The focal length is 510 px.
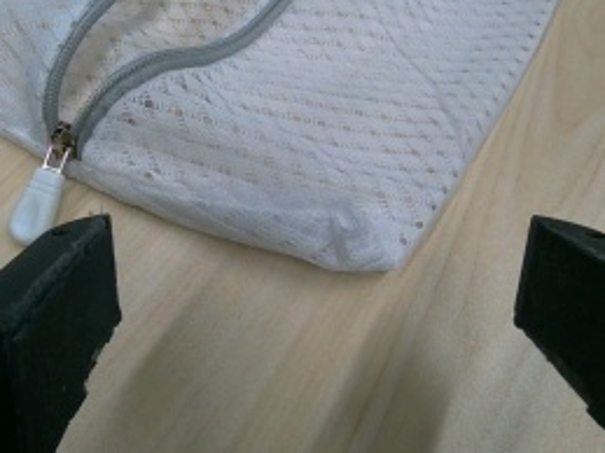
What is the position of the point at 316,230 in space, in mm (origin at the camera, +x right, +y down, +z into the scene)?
(3, 1, 129)

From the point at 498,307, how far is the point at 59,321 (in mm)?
105

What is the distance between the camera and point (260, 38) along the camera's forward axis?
0.547 feet

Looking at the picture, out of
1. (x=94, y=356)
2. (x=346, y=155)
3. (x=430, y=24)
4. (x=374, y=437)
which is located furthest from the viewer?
(x=430, y=24)

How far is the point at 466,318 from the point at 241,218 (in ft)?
0.201

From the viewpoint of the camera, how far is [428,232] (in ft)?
0.459

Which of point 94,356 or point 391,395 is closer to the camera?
point 94,356

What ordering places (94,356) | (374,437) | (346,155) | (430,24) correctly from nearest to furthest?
(94,356), (374,437), (346,155), (430,24)

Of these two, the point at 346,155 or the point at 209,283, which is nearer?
the point at 209,283

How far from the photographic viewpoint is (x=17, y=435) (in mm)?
62

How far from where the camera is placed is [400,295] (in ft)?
0.428

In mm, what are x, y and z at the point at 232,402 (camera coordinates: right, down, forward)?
(-16, 39, 114)

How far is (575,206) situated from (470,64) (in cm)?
5.8

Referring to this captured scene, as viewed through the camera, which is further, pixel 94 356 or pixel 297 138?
pixel 297 138

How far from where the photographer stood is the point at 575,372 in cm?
8.5

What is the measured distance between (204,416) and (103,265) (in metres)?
0.046

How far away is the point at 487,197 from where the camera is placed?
0.483 feet

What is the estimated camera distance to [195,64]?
0.156 meters

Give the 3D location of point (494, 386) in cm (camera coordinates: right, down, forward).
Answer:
(4.5, 3.8, 12.3)

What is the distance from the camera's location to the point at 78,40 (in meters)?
0.154

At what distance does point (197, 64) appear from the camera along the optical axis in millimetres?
157

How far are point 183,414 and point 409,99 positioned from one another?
113 mm

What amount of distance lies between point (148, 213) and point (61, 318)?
0.212ft
